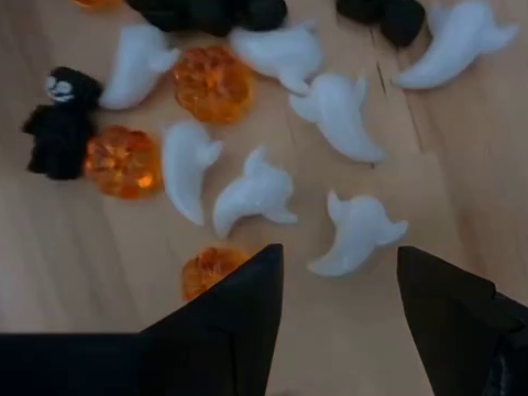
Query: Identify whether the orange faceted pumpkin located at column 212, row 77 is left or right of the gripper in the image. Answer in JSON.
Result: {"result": "left"}
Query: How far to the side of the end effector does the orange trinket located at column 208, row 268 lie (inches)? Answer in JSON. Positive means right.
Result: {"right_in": -1.8}
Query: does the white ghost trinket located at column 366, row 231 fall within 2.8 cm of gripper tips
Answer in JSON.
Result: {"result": true}
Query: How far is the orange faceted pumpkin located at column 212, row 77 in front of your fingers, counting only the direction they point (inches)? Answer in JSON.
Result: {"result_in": 0.8}
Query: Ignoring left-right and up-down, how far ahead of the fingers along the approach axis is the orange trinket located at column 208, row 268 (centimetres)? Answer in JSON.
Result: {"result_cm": 0.6}
